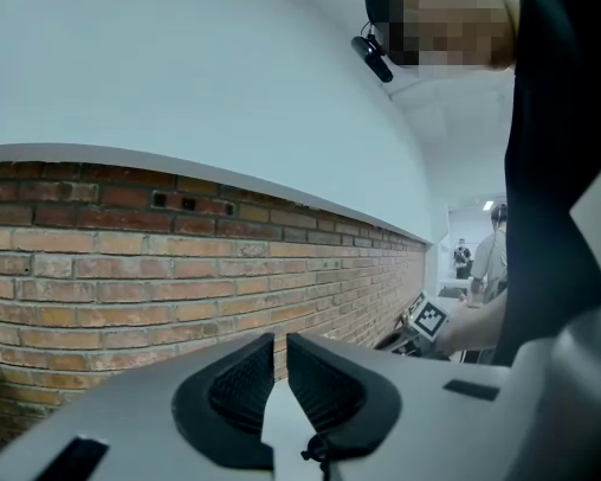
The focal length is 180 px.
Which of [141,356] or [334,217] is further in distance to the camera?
[334,217]

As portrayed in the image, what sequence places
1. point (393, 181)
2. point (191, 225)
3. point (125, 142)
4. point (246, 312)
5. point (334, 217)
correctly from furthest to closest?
point (393, 181) > point (334, 217) > point (246, 312) > point (191, 225) > point (125, 142)

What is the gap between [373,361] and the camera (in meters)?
0.07

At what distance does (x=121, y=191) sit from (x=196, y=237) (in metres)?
0.23

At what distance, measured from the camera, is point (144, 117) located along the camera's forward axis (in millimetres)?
227

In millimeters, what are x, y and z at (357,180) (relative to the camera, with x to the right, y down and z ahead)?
(254, -260, 763)

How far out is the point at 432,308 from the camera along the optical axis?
1.021 ft

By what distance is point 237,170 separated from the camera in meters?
0.37

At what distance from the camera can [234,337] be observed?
484 mm

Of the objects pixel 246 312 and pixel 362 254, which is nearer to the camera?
pixel 246 312

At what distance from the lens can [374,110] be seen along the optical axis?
1072 millimetres

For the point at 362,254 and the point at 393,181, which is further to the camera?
the point at 393,181

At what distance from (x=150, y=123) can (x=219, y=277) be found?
413 mm

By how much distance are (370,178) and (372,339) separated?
1.07m

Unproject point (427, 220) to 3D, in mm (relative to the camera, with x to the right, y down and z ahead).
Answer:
(1649, -258, 2121)

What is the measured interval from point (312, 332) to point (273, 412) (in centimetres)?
36.4

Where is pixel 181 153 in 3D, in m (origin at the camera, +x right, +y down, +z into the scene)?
(-0.227, -0.176, 0.285)

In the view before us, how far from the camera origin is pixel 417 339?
12.38 inches

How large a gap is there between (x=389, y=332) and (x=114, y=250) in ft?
6.14

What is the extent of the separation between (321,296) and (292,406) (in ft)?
1.46

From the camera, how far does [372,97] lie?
3.593 feet

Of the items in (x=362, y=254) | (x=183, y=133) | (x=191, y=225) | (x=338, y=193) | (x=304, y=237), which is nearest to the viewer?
(x=183, y=133)

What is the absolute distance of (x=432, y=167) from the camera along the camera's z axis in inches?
101.99
